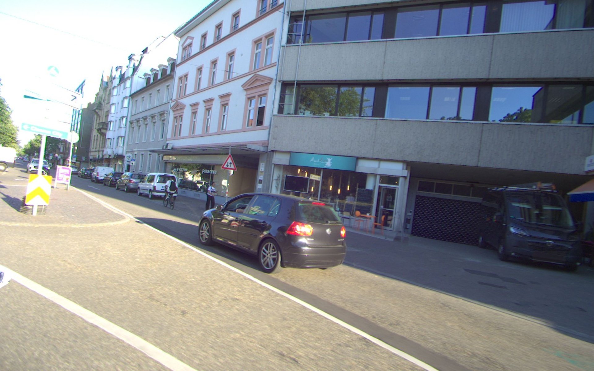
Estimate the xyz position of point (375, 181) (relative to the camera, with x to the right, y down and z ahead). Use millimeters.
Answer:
(4046, -603, 16006)

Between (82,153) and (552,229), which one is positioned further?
(82,153)

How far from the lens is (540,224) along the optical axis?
32.2 ft

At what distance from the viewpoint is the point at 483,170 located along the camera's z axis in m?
14.5

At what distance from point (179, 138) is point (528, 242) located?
2753cm

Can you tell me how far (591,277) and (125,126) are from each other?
49.7m

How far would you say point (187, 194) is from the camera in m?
26.4

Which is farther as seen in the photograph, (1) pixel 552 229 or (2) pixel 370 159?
(2) pixel 370 159

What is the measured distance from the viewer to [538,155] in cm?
1311

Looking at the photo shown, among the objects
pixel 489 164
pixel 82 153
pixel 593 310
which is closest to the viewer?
pixel 593 310

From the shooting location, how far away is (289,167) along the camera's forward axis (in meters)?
18.6

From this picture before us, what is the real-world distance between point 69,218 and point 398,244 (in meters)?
10.8

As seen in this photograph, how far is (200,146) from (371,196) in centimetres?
1576

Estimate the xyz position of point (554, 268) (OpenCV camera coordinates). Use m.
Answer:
(8.31, 2.34, 9.91)

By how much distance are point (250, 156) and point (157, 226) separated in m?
11.8

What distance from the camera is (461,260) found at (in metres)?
9.73

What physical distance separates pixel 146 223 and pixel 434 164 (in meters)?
12.9

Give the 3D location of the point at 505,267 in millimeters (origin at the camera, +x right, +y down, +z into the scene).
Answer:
(6249, 2145, 9222)

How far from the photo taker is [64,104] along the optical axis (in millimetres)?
8234

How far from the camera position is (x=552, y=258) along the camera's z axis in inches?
360

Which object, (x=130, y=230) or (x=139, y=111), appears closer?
(x=130, y=230)

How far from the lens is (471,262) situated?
31.2 ft

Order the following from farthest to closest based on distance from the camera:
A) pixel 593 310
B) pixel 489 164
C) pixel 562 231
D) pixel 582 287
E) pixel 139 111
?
pixel 139 111, pixel 489 164, pixel 562 231, pixel 582 287, pixel 593 310
